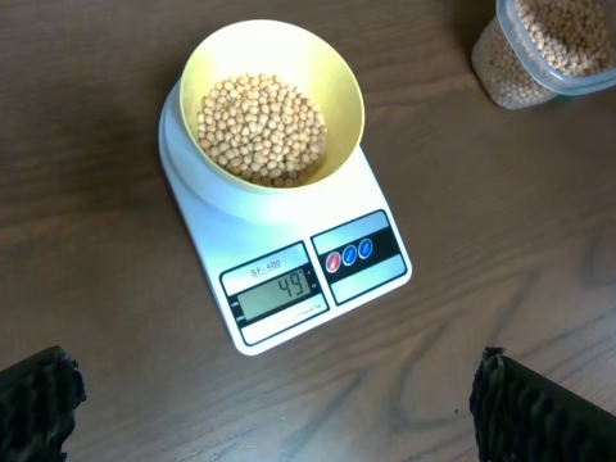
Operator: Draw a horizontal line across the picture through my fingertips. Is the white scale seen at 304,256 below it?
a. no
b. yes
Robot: a
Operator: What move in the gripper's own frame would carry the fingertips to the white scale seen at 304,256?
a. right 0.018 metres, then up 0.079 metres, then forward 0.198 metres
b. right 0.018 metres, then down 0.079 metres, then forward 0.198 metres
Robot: b
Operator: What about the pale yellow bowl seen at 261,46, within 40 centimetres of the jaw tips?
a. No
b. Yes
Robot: b
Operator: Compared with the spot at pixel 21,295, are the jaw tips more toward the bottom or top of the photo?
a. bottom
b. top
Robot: a
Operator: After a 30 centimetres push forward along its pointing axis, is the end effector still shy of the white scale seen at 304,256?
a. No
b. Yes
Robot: a
